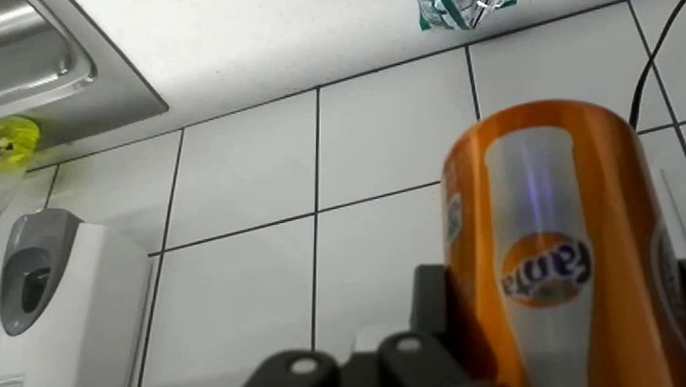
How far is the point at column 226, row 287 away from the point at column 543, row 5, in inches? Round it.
Close to 20 inches.
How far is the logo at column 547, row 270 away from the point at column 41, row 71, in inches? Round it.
Close to 36 inches.
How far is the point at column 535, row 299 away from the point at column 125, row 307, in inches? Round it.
Close to 28 inches.
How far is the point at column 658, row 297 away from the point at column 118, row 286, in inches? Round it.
Close to 28 inches.
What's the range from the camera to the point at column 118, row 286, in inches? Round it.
30 inches or so.
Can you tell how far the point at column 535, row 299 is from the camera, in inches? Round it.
Maybe 5 inches.
